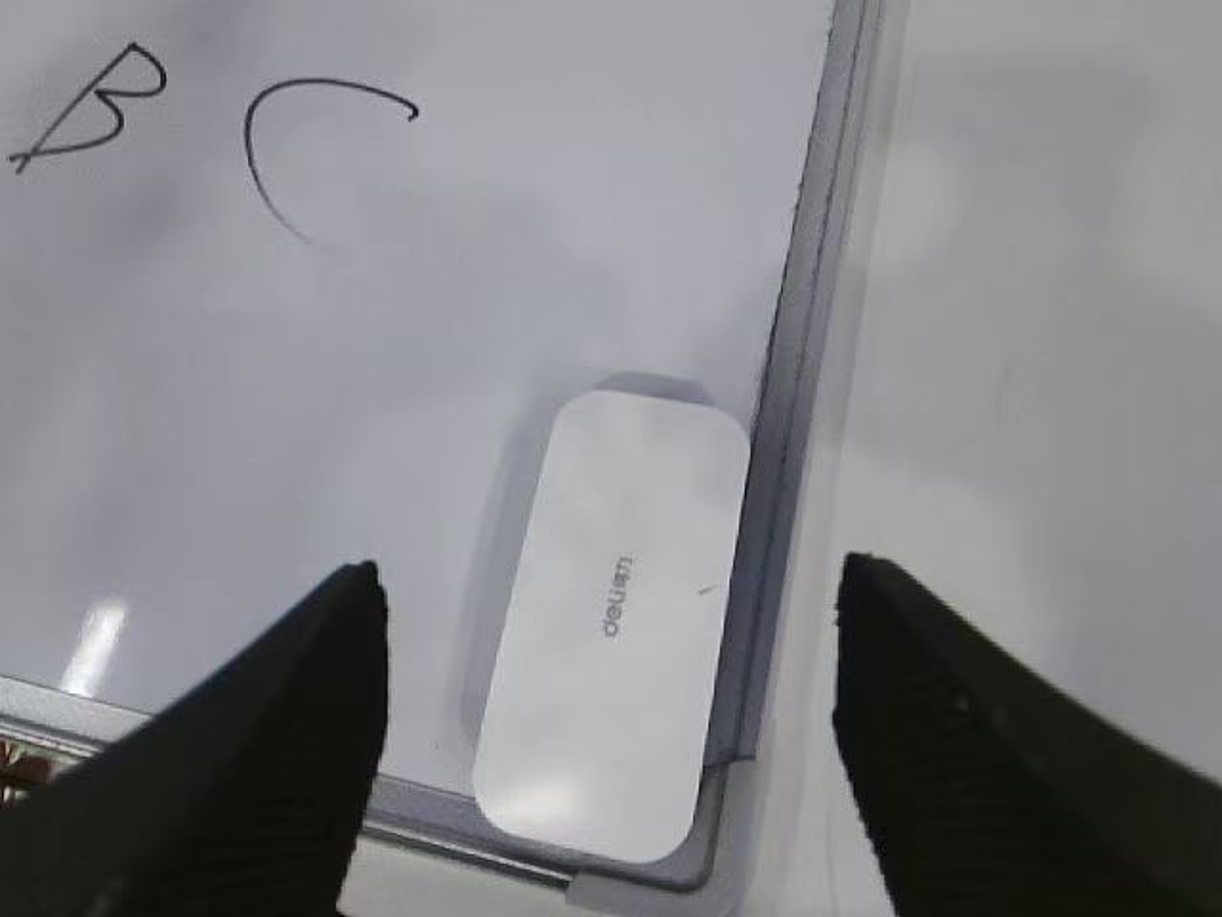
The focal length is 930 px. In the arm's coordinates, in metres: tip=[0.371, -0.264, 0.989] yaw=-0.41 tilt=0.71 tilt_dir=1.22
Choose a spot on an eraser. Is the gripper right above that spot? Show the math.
Eraser: at (611, 640)
Going straight down, the gripper lands at: (622, 659)
Error right in the picture ≈ -0.003 m
Error up in the picture ≈ 0.005 m
Picture right, in the arm's axes = (cos(yaw), sin(yaw)) = (cos(-0.41), sin(-0.41)) = (0.917, -0.399)
Picture up, in the arm's axes = (-sin(yaw), cos(yaw)) = (0.399, 0.917)
Move = error right · picture right + error up · picture up = -0.003 · (0.917, -0.399) + 0.005 · (0.399, 0.917) = (-0.001, 0.006) m
Target = tip + move = (0.371, -0.264) + (-0.001, 0.006) = (0.370, -0.258) m
Distance to move = √((-0.001)² + 0.006²) = 0.006 m
Lined up (within 0.02 m)? 0.006 < 0.02, so yes
